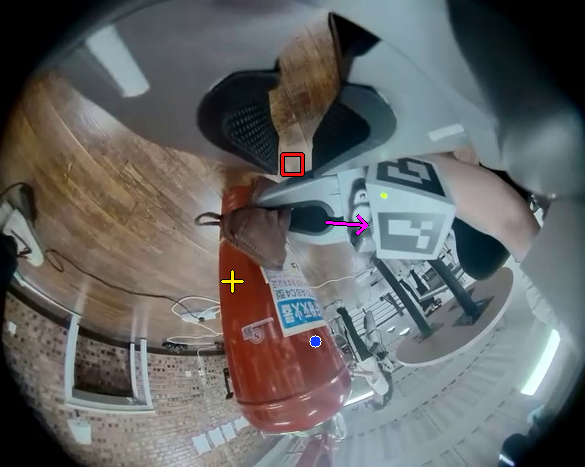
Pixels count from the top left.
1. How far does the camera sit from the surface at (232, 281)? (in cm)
I'd estimate 14.5 centimeters.
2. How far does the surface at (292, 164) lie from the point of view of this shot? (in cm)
The surface at (292, 164) sits about 30.3 centimeters away.
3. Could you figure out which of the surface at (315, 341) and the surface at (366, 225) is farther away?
That would be the surface at (366, 225).
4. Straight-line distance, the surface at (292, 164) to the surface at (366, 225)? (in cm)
I get 24.3 centimeters.
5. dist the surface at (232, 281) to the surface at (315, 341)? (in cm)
My estimate is 10.5 centimeters.
